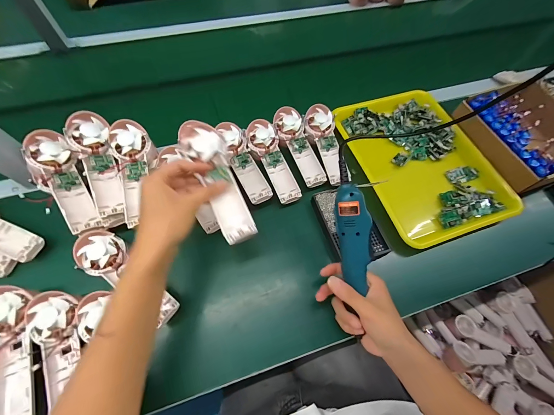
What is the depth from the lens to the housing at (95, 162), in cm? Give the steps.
Opposite edges: (82, 110), (107, 217)
Real size across the view ≈ 17.7 cm
Size in pixels = √((107 - 82)² + (217 - 110)²) = 110 px
Focal length ≈ 240 px
Distance from the camera = focal length × real size / size in pixels = 240 × 17.7 / 110 = 38.6 cm
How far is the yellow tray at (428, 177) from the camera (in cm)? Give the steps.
Opposite edges: (388, 96), (468, 232)
Real size across the view ≈ 33.6 cm
Size in pixels = √((468 - 388)² + (232 - 96)²) = 158 px
Distance from the camera = focal length × real size / size in pixels = 240 × 33.6 / 158 = 51.0 cm
